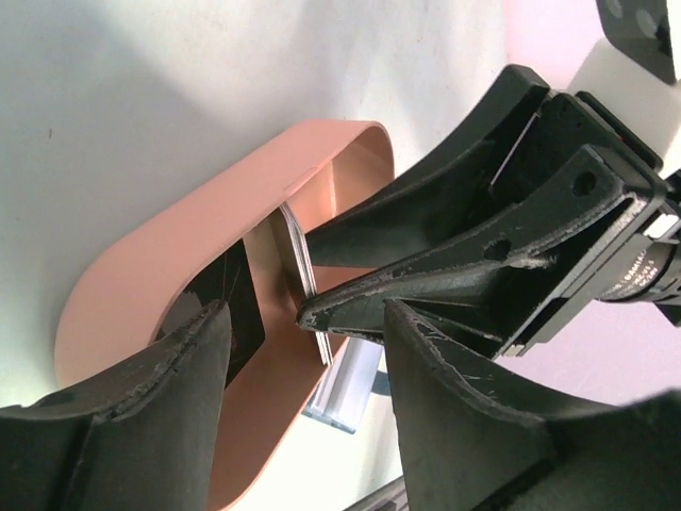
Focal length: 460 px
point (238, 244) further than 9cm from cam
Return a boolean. true
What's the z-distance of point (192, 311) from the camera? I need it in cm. 17.2
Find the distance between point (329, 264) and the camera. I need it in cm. 21.2
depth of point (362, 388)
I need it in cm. 38.2
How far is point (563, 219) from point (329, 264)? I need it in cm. 10.0
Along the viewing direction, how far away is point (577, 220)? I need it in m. 0.144
